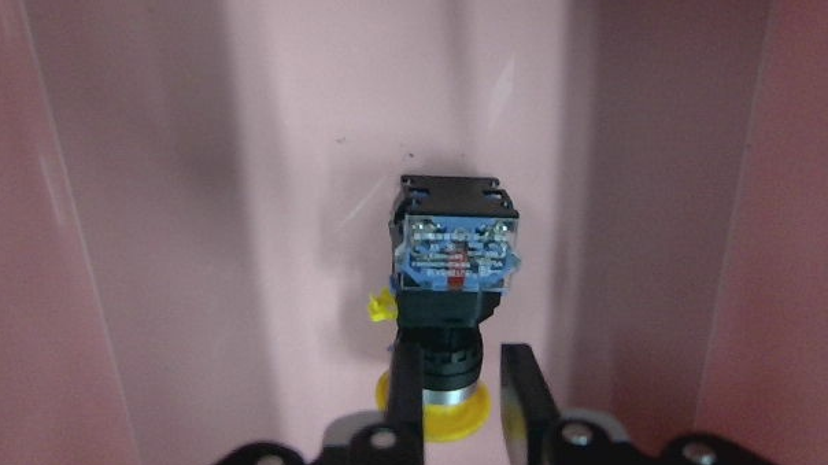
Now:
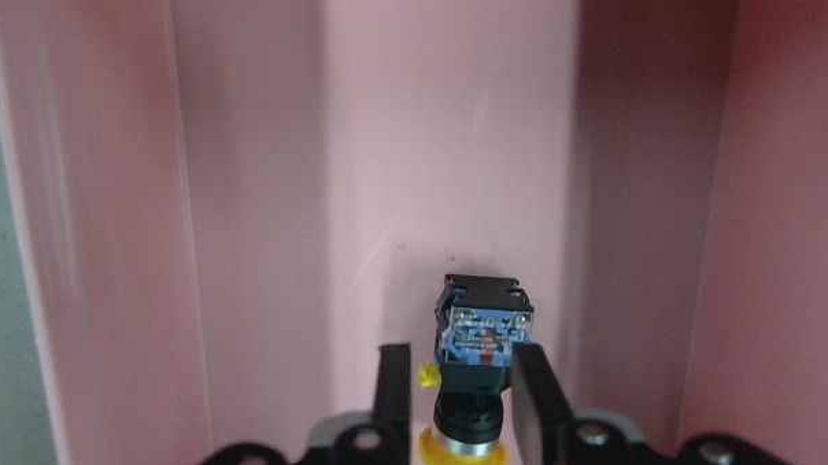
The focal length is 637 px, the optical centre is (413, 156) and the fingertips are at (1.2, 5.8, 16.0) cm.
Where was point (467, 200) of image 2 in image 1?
[427, 72]
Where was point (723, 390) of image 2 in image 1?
[766, 326]
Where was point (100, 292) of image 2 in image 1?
out of view
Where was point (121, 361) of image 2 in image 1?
out of view
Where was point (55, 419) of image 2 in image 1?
out of view
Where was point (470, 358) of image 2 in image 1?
[435, 282]
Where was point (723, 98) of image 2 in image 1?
out of view
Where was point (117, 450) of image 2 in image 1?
out of view
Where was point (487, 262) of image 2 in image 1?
[457, 157]
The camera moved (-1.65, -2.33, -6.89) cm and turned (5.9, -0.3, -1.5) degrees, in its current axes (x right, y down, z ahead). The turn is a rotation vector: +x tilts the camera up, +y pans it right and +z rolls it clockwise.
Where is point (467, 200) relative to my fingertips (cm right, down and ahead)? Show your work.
In image 1: (427, 72)
Lens distortion: small
With the camera's turn undone = (427, 72) rotated by (-5.9, 0.3, 1.5) degrees = (432, 138)
Shift in y = 138 - 200 = -62 px
Pixels from centre = 138 - 156 = -18 px
Depth = (focal length * move down - pixels from centre * move ahead) / shift = (637 * (-2.33) - (-18) * (-6.89)) / (-62) = (-1484.21 - 124.02) / (-62) = -1608.23 / (-62) = 25.9 cm
Right of the camera = (x - centre x) * depth / focal length = (467 - 413) * 25.9 / 637 = 2.2 cm
Down from the camera = (y - centre y) * depth / focal length = (200 - 156) * 25.9 / 637 = 1.8 cm
Offset = (right, down, depth) - fingertips = (2.2, 1.8, 25.9) - (1.2, 5.8, 16.0) = (1.0, -4.0, 9.9) cm
Between the fingers? no
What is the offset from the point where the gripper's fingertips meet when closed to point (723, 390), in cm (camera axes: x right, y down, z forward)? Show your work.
In image 1: (766, 326)
Lens distortion: small
With the camera's turn undone = (766, 326) rotated by (-5.9, 0.3, 1.5) degrees = (777, 409)
Shift in x = 777 - 723 = 54 px
Pixels from centre = 777 - 413 = 364 px
Depth = (focal length * move right - pixels from centre * move ahead) / shift = (637 * (-1.65) - 364 * (-6.89)) / 54 = (-1051.05 - (-2507.96)) / 54 = 1456.91 / 54 = 27.0 cm
Right of the camera = (x - centre x) * depth / focal length = (723 - 413) * 27.0 / 637 = 13.1 cm
Down from the camera = (y - centre y) * depth / focal length = (390 - 156) * 27.0 / 637 = 9.9 cm
Offset = (right, down, depth) - fingertips = (13.1, 9.9, 27.0) - (1.2, 5.8, 16.0) = (11.9, 4.1, 11.0) cm
Between the fingers? no
